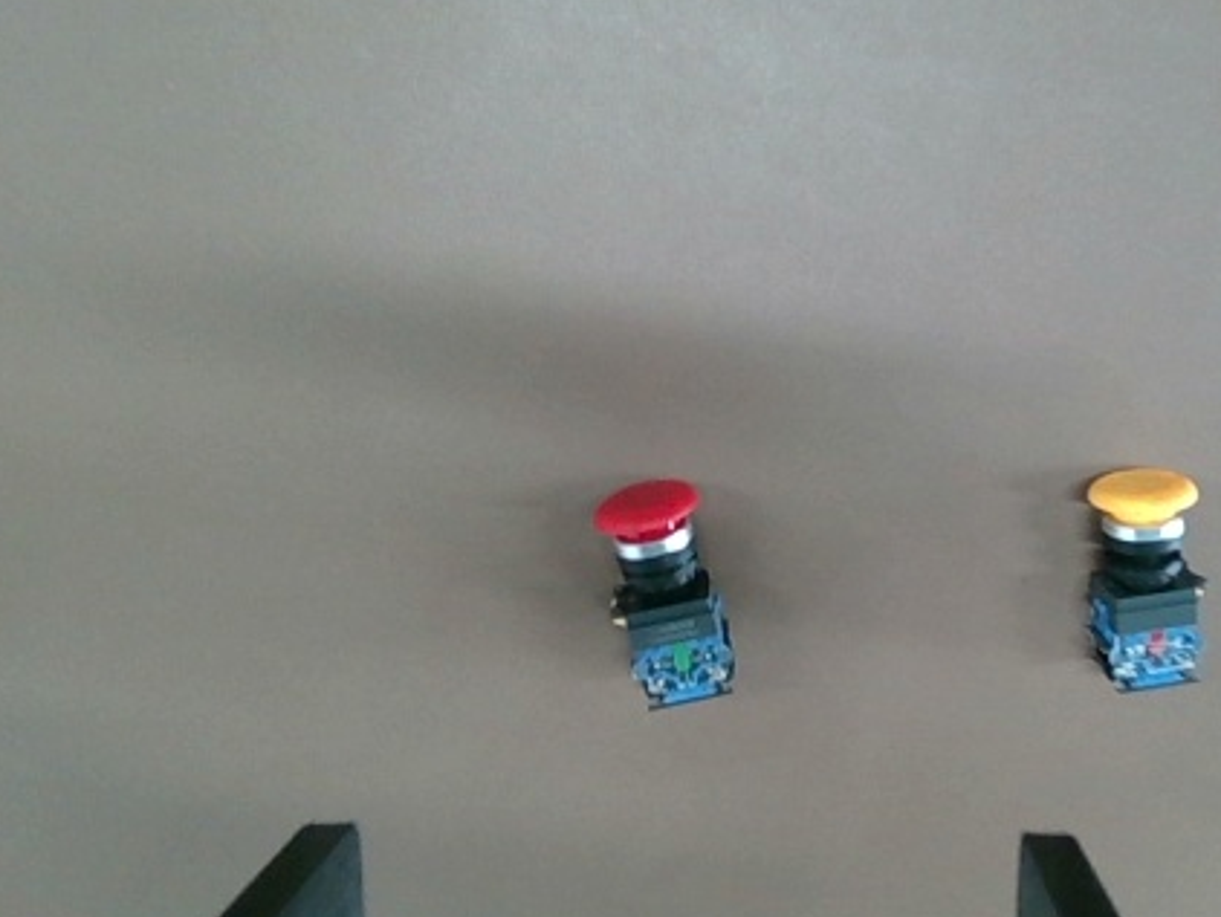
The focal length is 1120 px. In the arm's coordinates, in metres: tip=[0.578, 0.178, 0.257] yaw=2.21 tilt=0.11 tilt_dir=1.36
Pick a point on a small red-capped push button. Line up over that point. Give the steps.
Small red-capped push button: at (640, 513)
Going straight down, the gripper lands at: (685, 475)
Error right in the picture ≈ -0.016 m
Error up in the picture ≈ -0.009 m
Picture right, in the arm's axes = (cos(yaw), sin(yaw)) = (cos(2.21), sin(2.21)) = (-0.597, 0.803)
Picture up, in the arm's axes = (-sin(yaw), cos(yaw)) = (-0.803, -0.597)
Move = error right * picture right + error up * picture up = -0.016 * (-0.597, 0.803) + (-0.009) * (-0.803, -0.597) = (0.017, -0.007) m
New position = tip + move = (0.578, 0.178) + (0.017, -0.007) = (0.595, 0.171) m
Length of the move = sqrt(0.017^2 + (-0.007)^2) = 0.018 m
Lined up before the move (within 0.02 m)? 0.018 < 0.02, so yes
